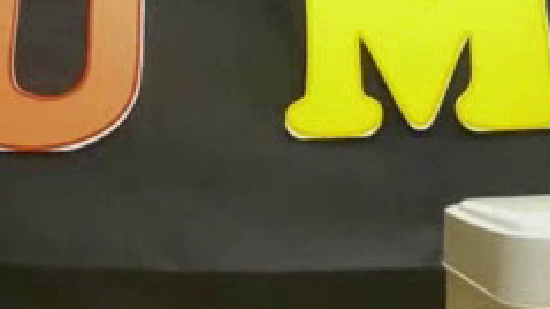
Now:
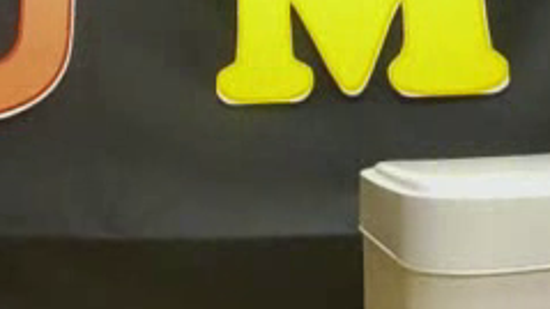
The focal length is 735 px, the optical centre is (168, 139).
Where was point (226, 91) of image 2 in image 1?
[295, 124]
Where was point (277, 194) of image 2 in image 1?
[346, 228]
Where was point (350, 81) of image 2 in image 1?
[419, 116]
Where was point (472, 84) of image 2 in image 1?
[539, 118]
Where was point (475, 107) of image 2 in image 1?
[541, 141]
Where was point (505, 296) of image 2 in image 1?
out of view
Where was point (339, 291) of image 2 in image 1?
out of view
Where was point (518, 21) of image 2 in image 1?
out of view
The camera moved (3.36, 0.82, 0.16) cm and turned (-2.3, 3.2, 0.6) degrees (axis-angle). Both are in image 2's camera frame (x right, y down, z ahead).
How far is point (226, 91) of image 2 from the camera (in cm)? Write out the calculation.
In image 1: (295, 124)
Lens distortion: too large to triangulate
Depth by eye ≈ 86.3 cm
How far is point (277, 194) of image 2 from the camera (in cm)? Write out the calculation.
In image 1: (346, 228)
Lens distortion: too large to triangulate
Depth by eye ≈ 84.4 cm
